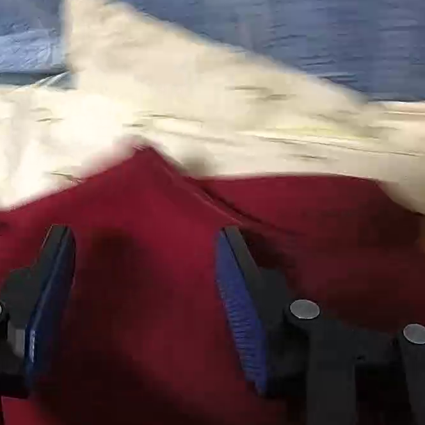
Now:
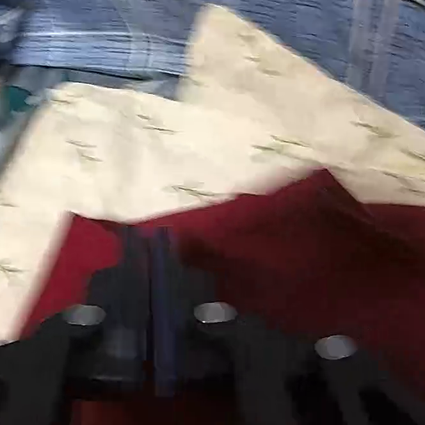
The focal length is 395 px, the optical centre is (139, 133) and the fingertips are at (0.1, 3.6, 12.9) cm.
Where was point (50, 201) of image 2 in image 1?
out of view
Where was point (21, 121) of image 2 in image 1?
out of view
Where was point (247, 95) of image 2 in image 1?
[122, 73]
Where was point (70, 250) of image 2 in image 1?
out of view
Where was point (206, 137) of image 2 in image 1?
[87, 121]
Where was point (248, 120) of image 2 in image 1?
[125, 98]
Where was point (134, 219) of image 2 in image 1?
[8, 206]
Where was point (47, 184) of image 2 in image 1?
out of view
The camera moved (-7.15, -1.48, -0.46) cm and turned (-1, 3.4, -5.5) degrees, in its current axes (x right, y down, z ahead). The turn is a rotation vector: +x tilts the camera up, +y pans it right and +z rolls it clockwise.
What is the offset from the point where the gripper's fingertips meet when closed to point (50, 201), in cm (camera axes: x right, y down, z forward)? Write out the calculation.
Same point in image 1: out of view, so can't triangulate
Depth by eye ≈ 20.1 cm
Right of the camera ≈ -4.7 cm
Down from the camera ≈ 3.6 cm
From the fingertips = (right, down, depth) - fingertips = (-4.7, 3.6, 20.1) - (0.1, 3.6, 12.9) = (-4.8, 0.0, 7.2) cm
Would the fingertips close on that exact spot? no
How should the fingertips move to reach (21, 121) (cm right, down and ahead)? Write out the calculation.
Same point in image 1: out of view, so can't triangulate
Depth by eye ≈ 24.4 cm
Right of the camera ≈ -7.6 cm
Down from the camera ≈ -0.7 cm
From the fingertips = (right, down, depth) - fingertips = (-7.6, -0.7, 24.4) - (0.1, 3.6, 12.9) = (-7.7, -4.3, 11.5) cm
Would the fingertips close on that exact spot? no
